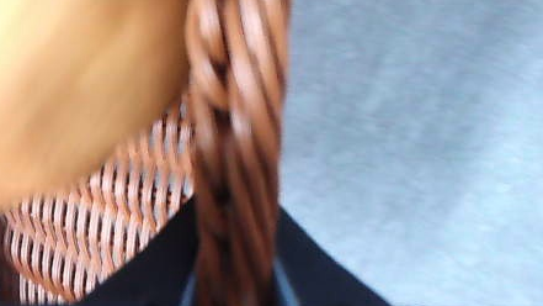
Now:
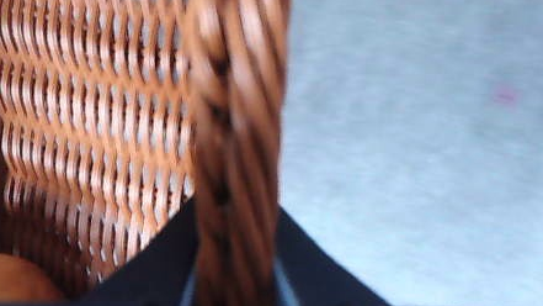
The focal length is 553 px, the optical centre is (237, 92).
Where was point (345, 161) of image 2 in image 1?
[408, 183]
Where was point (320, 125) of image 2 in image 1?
[387, 144]
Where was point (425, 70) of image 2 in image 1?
[506, 98]
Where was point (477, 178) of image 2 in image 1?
[540, 209]
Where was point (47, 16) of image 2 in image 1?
hidden
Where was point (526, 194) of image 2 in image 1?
out of view
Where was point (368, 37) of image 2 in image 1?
[453, 58]
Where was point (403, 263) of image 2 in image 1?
[453, 289]
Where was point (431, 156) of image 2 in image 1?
[499, 184]
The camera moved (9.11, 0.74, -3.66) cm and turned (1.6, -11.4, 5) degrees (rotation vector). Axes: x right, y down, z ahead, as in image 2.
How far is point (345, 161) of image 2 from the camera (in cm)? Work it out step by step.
Match in image 1: (408, 183)
Lens distortion: small
With the camera's turn undone = (408, 183) rotated by (-1.6, 11.4, -5) degrees = (548, 186)
Shift in x = 548 - 345 = 203 px
Pixels from centre = 548 - 237 = 311 px
Depth = (focal length × move right - pixels from centre × move ahead) / shift = (553 × 9.11 - 311 × (-3.66)) / 203 = (5037.83 - (-1138.26)) / 203 = 6176.09 / 203 = 30.4 cm
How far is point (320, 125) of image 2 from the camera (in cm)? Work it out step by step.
Match in image 1: (387, 144)
Lens distortion: small
With the camera's turn undone = (387, 144) rotated by (-1.6, 11.4, -5) degrees = (519, 145)
Shift in x = 519 - 320 = 199 px
Pixels from centre = 519 - 237 = 282 px
Depth = (focal length × move right - pixels from centre × move ahead) / shift = (553 × 9.11 - 282 × (-3.66)) / 199 = (5037.83 - (-1032.12)) / 199 = 6069.95 / 199 = 30.5 cm
